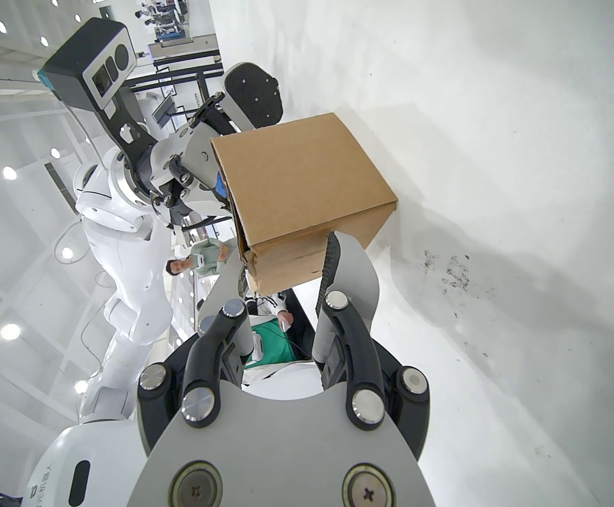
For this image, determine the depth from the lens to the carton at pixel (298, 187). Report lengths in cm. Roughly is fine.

12

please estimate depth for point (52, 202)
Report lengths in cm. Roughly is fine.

365

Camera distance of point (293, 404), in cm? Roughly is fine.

6

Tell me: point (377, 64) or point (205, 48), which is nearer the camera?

point (377, 64)

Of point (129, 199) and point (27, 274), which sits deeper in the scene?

point (27, 274)

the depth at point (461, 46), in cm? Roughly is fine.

6

